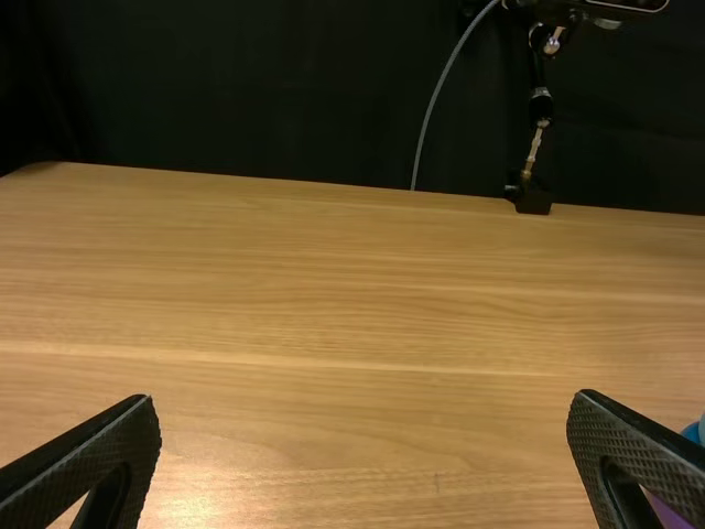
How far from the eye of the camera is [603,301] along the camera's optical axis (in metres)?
0.418

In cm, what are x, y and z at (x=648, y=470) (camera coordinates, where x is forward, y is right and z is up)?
(6.1, 4.2, -3.0)

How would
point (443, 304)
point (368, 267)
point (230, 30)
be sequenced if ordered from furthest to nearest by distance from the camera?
1. point (230, 30)
2. point (368, 267)
3. point (443, 304)

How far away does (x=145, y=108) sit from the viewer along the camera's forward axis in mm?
648

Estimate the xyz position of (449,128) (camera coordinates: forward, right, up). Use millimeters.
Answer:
(676, 147, 211)

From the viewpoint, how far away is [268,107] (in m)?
0.657

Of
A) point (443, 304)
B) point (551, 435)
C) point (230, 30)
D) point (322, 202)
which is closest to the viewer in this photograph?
point (551, 435)

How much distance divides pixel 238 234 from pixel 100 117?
0.379 metres

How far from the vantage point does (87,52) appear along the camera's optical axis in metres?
0.605

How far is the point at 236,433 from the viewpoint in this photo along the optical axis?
0.253 metres

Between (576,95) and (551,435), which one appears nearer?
(551,435)

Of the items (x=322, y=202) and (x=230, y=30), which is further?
(x=230, y=30)

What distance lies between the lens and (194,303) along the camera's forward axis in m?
0.353

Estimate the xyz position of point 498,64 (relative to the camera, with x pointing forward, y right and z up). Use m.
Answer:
(0.627, 0.208, 0.290)

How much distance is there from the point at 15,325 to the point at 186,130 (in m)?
0.437

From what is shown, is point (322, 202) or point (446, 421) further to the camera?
point (322, 202)

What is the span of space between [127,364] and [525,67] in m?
0.637

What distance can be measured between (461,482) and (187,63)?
636 mm

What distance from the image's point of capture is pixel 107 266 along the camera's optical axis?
1.261ft

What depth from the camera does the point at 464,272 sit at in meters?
0.437

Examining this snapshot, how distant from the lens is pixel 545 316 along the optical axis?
1.269 ft

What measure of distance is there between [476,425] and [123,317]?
0.269 meters

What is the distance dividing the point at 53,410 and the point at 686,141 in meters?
0.904
